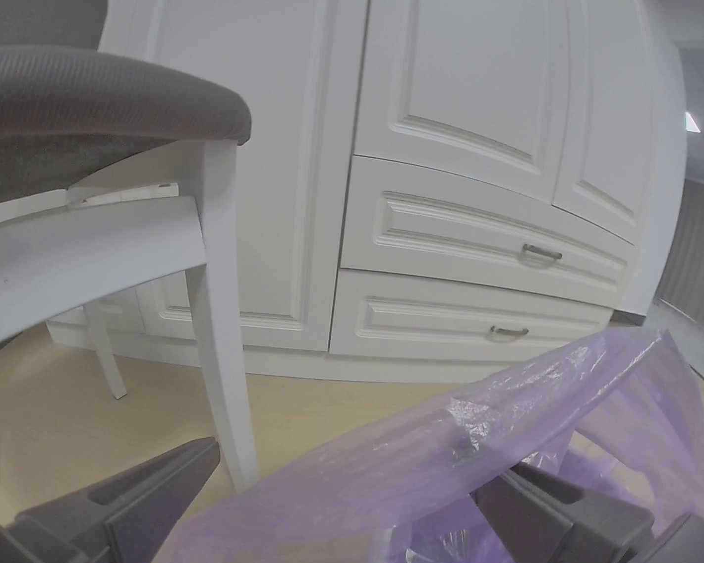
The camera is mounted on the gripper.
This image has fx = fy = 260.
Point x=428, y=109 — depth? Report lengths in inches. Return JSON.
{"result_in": 14.4}
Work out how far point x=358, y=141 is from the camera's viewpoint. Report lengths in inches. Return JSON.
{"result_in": 14.7}
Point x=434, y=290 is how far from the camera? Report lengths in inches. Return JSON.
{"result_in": 18.7}
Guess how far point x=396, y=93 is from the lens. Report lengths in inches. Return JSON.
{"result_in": 13.9}
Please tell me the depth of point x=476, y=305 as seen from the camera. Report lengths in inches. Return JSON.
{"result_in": 19.6}
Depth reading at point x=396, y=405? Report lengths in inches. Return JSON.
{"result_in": 19.6}
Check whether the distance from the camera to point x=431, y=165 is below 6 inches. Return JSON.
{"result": false}
